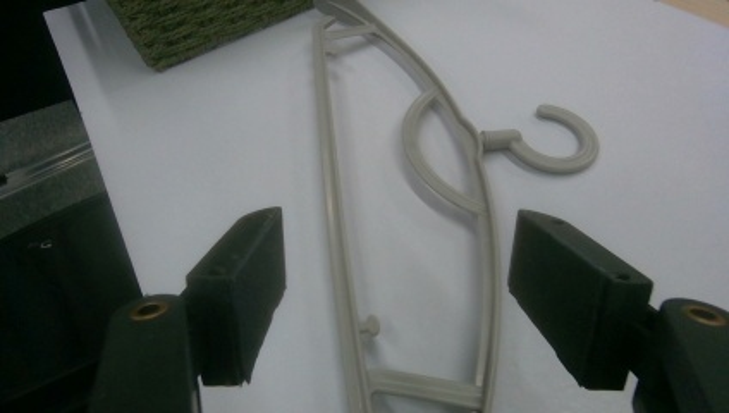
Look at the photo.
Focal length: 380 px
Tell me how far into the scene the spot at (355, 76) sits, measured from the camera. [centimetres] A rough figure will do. 32
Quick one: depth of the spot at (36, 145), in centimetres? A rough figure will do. 125
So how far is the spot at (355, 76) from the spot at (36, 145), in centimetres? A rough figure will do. 144
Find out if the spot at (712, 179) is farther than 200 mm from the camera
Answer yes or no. yes
